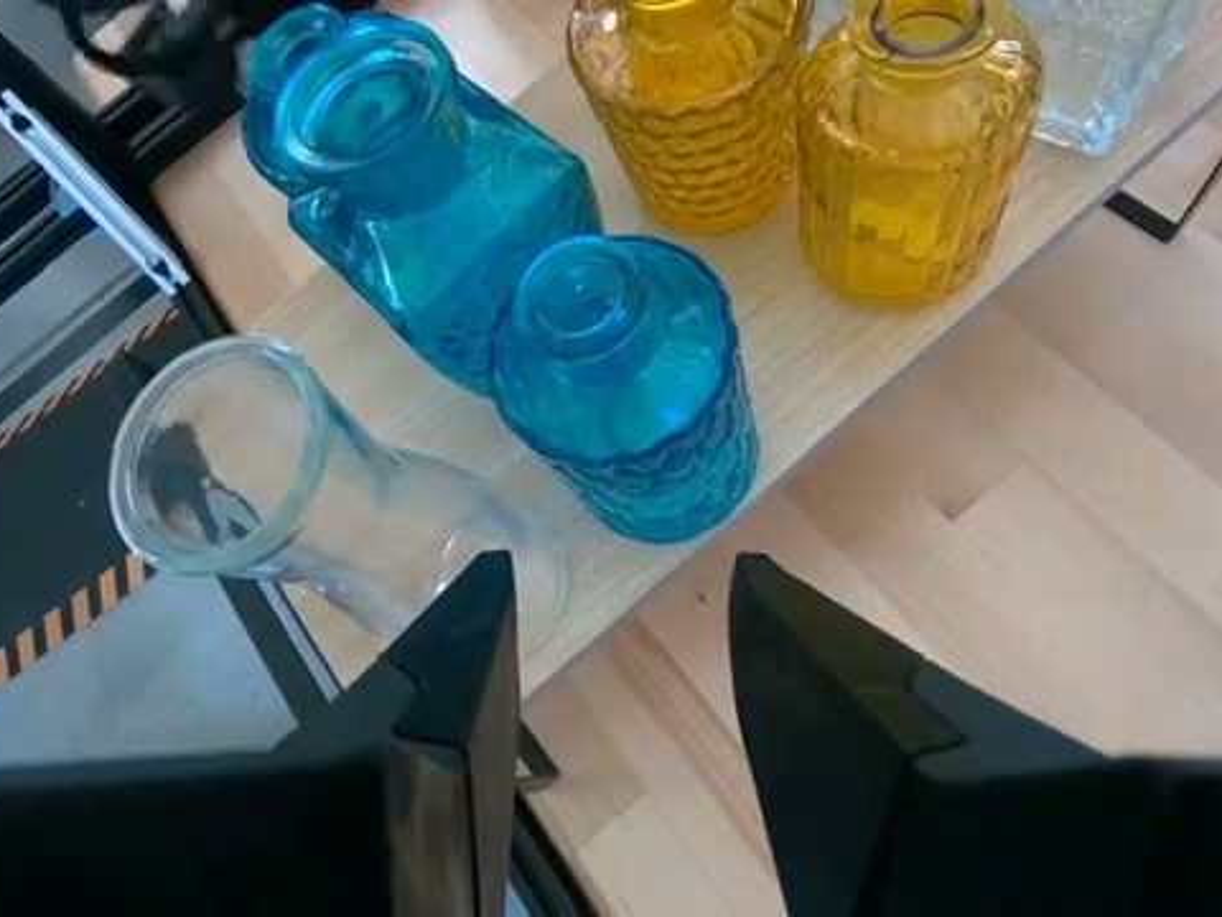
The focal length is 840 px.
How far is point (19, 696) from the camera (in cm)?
147.1
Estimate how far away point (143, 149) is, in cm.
60.8
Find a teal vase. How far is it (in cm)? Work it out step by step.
Position in the image: (622, 383)
Opposite edges: (503, 415), (743, 366)
Size in pixels = √((743 − 503)² + (415 − 366)²) = 245 px
Actual size ≈ 5.9 cm
Depth = focal length × actual size ÷ size in pixels = 840 × 5.9 ÷ 245 = 20.2 cm
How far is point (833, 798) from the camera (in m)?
0.07
